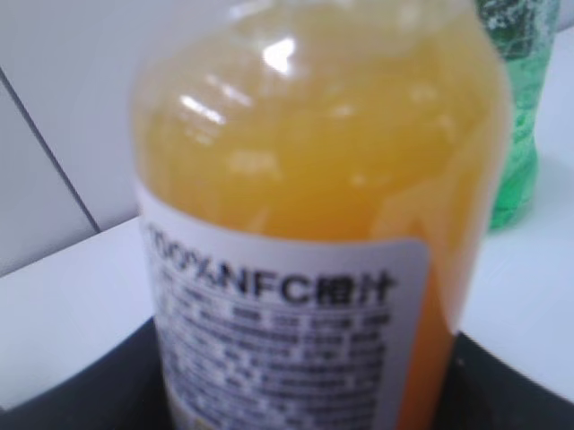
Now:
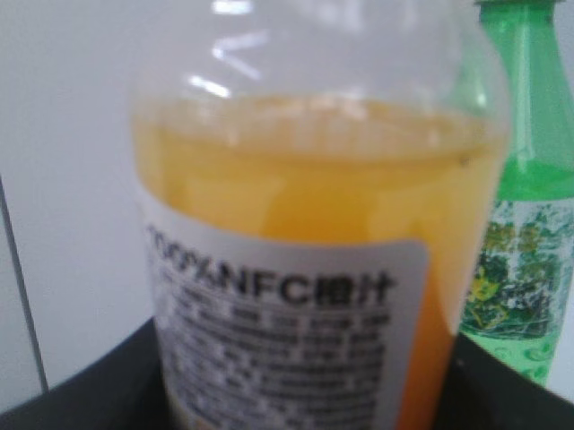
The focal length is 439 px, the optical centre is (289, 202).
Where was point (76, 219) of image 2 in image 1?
[78, 51]
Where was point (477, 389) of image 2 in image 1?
on the gripper
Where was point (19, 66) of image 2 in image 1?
out of view
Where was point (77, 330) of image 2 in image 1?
[118, 161]
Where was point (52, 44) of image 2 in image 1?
out of view
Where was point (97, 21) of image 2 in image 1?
out of view
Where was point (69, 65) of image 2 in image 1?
out of view
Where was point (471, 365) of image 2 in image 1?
on the gripper
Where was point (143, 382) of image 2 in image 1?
on the gripper
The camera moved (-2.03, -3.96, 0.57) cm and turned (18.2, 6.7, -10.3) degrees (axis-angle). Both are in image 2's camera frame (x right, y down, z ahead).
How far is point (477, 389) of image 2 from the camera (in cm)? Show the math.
Match in image 1: it moves with the camera, so can't triangulate
Depth ≈ 7.2 cm
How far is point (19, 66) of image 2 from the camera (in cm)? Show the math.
Match in image 1: out of view, so can't triangulate
Depth ≈ 23.4 cm
